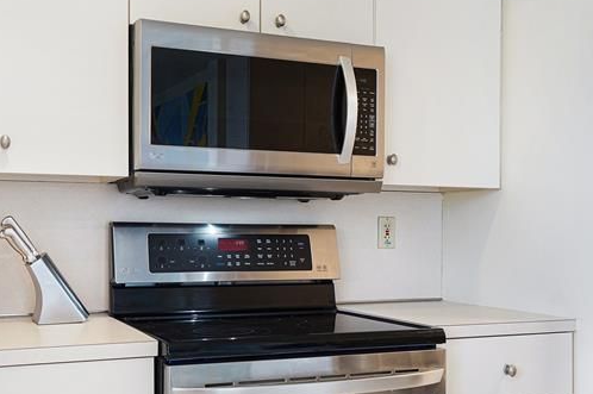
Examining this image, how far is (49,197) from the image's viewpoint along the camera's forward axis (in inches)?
83.1

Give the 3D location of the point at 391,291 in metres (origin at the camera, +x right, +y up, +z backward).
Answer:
(0.33, -0.33, -2.61)

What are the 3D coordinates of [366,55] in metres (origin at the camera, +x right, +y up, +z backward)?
(0.20, 0.41, -2.19)

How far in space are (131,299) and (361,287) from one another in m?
0.82

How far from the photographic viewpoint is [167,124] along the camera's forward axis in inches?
75.9

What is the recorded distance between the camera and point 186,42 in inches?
76.7

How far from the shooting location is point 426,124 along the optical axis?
237 centimetres

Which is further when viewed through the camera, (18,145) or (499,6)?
(499,6)

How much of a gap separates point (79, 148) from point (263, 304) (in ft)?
2.51

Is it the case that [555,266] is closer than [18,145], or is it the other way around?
[18,145]

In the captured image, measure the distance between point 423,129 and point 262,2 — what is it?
638mm

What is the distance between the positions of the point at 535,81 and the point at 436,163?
1.27 ft

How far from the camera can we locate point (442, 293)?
2.70 m

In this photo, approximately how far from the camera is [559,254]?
2.23 meters

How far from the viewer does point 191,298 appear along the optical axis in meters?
2.19

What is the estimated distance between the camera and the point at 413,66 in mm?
2354

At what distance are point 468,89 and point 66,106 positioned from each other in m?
1.27

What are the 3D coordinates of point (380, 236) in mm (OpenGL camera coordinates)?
(287, -136, -2592)

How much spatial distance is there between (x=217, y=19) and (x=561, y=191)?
1112 mm

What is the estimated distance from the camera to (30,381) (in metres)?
1.55

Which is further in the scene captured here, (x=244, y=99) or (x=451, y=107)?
(x=451, y=107)
